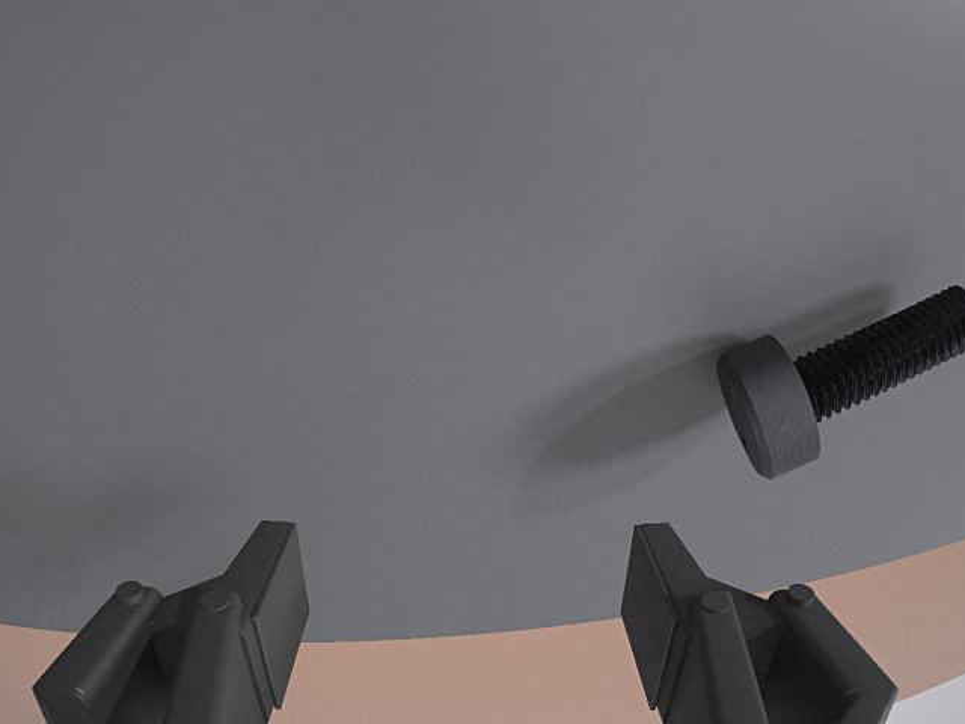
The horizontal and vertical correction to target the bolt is 0.100 m right and 0.022 m up.
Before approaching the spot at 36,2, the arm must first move 0.089 m left and 0.116 m up.
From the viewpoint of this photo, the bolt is 0.157 m away.
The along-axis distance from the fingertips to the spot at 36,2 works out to 0.018 m.
